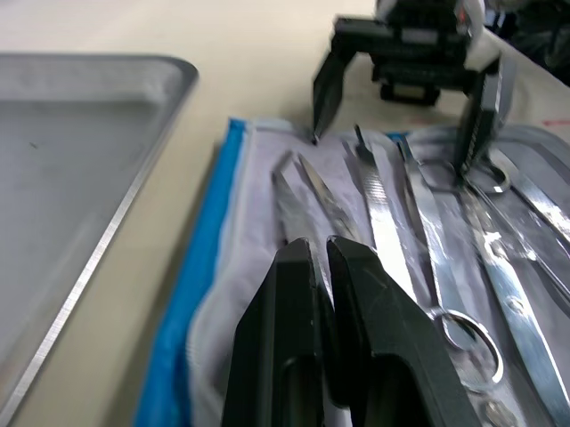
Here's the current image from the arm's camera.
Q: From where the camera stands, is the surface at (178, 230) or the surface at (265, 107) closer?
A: the surface at (178, 230)
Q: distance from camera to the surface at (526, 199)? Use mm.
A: approximately 160 millimeters
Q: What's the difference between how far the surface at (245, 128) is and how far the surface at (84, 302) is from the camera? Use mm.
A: approximately 74 millimeters
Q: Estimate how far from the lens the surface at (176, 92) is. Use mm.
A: approximately 239 millimeters
